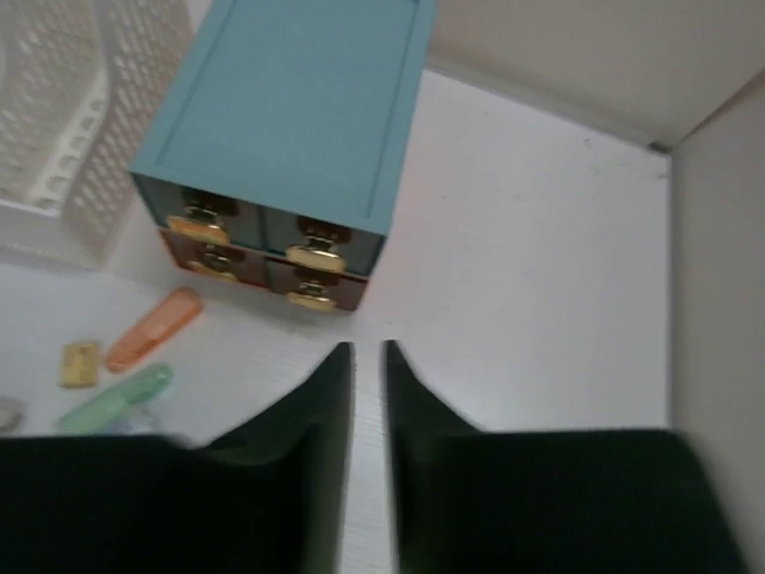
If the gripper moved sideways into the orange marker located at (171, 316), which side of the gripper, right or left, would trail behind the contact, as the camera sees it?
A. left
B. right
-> B
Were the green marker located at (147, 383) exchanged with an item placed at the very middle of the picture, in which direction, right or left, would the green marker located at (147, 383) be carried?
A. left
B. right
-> B
